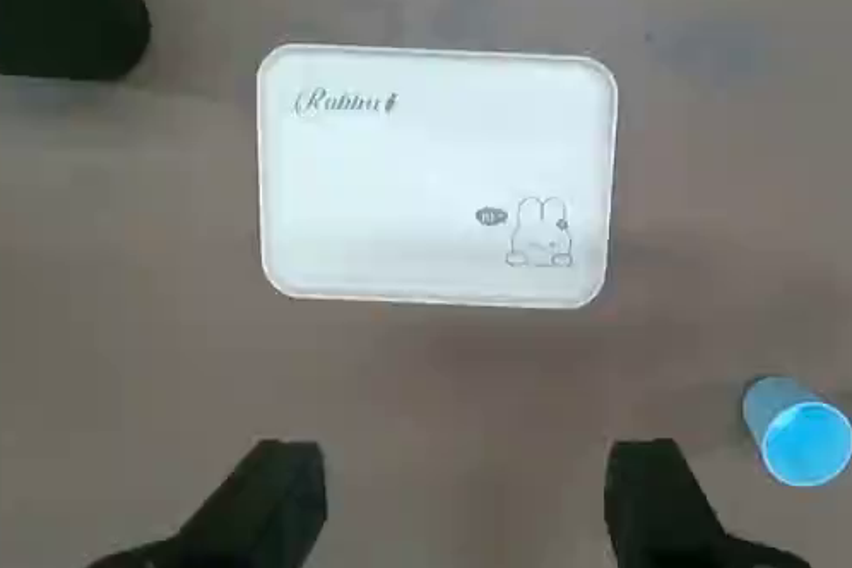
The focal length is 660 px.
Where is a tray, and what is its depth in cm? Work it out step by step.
Location: (438, 171)
Edge pixels: (258, 169), (612, 185)
Size in the image = √((612 - 258)² + (185 - 169)²) = 354 px
Real size ≈ 31.3 cm
Depth = focal length · real size / size in the image = 660 · 31.3 / 354 = 58.4 cm
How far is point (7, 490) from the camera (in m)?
0.65
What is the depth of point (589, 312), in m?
0.61
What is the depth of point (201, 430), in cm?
63.3
